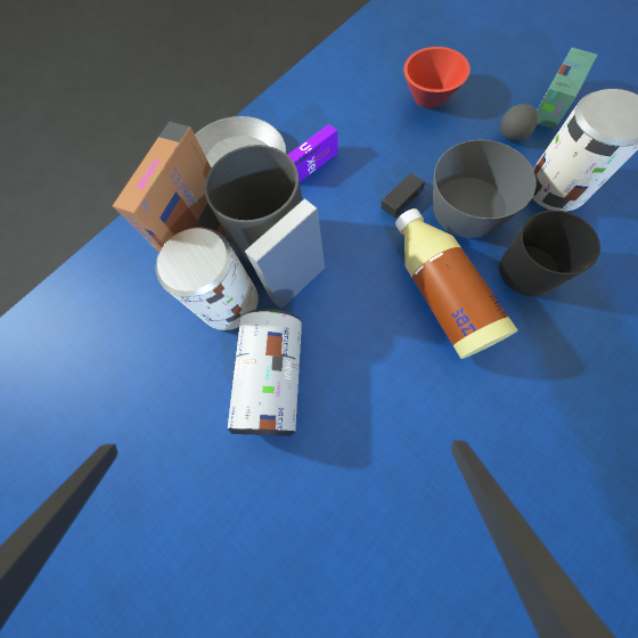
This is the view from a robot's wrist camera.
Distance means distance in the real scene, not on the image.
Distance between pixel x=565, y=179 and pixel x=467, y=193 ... 10.2 cm
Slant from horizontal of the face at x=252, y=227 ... 89°
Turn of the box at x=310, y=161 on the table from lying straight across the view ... 41°
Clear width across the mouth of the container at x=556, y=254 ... 7.1 cm
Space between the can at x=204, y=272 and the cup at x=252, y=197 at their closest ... 1.2 cm
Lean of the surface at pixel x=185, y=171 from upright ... 0°
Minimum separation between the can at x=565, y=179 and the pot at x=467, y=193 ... 2.2 cm
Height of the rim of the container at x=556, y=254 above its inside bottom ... 6.1 cm
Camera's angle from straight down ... 20°
